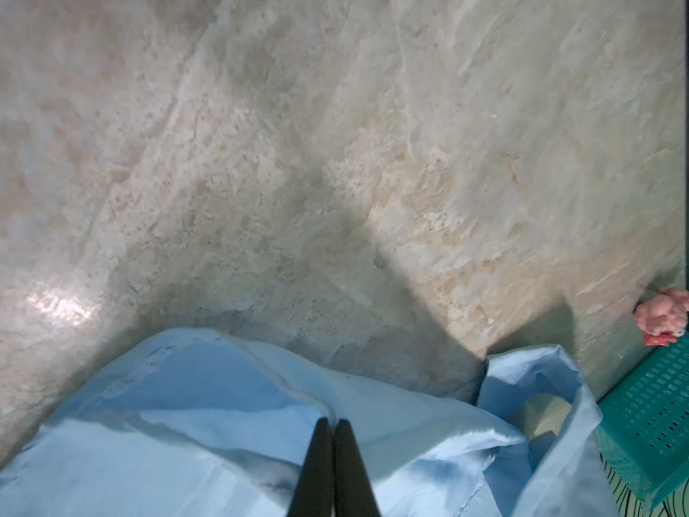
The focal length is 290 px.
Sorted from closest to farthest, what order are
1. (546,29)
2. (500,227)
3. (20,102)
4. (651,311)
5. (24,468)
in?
1. (20,102)
2. (24,468)
3. (546,29)
4. (500,227)
5. (651,311)

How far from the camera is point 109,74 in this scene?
0.305ft

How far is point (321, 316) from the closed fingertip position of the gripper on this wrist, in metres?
0.085

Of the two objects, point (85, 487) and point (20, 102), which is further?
point (85, 487)

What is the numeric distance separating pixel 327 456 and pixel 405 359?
165 mm

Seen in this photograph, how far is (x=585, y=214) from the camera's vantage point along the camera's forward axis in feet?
0.814

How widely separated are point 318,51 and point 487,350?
267mm

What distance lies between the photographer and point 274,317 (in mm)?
160

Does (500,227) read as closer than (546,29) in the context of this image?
No

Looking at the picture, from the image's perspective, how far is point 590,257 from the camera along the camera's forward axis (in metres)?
0.283

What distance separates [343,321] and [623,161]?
0.814 feet

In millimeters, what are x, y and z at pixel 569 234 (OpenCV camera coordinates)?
(185, -18, 252)

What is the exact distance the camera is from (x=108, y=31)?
0.089 metres

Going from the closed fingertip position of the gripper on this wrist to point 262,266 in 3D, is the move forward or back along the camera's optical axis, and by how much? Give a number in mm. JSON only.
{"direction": "forward", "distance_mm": 52}

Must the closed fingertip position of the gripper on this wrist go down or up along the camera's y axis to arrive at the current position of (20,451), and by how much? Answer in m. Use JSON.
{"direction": "down", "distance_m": 0.035}

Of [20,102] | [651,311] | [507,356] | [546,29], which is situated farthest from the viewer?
[651,311]

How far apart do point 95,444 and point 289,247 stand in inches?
5.08

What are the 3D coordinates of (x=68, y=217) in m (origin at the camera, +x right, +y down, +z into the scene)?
(-0.104, -0.014, 0.103)

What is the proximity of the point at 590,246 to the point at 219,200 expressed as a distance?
31.4cm

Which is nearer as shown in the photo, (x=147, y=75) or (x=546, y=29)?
(x=147, y=75)

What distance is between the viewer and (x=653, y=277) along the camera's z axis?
1.206 feet

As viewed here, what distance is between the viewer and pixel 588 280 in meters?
0.302

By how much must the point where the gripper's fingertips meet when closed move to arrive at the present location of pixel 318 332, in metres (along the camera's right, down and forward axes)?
(-0.011, -0.009, 0.086)

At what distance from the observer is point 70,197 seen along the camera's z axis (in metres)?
0.101

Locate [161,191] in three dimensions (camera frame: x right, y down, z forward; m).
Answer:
(-0.074, -0.025, 0.113)

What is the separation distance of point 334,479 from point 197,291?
4.02 inches

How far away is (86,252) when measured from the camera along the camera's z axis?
110 mm
